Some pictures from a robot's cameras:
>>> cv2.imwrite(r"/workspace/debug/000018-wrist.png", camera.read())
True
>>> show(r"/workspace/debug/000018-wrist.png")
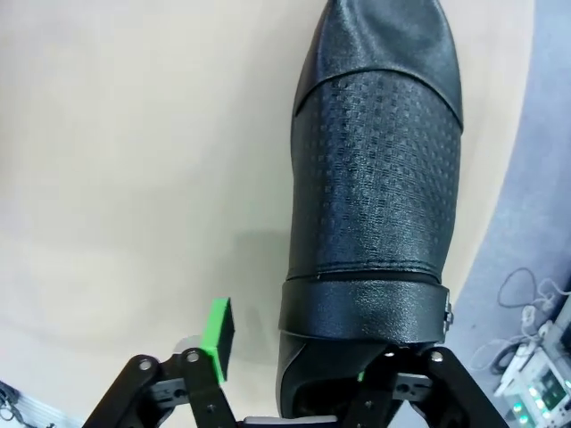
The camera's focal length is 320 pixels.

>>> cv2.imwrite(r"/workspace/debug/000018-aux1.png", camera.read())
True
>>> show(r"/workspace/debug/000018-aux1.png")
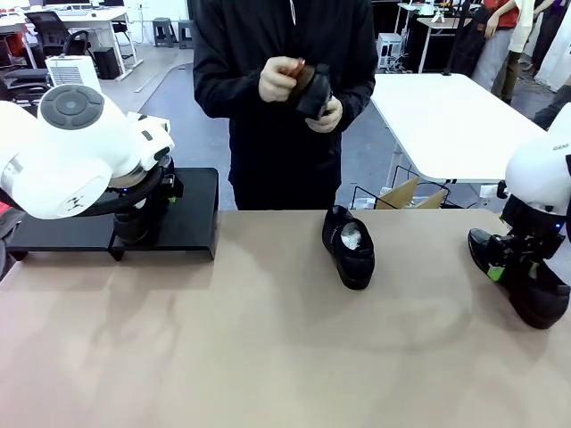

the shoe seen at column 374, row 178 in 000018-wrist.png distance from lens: 11.7 centimetres
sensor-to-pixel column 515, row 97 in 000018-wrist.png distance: 15.3 centimetres
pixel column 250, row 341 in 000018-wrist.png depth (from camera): 22.9 centimetres
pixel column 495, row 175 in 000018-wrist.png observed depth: 17.3 centimetres
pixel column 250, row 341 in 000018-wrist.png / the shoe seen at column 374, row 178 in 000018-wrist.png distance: 16.4 centimetres
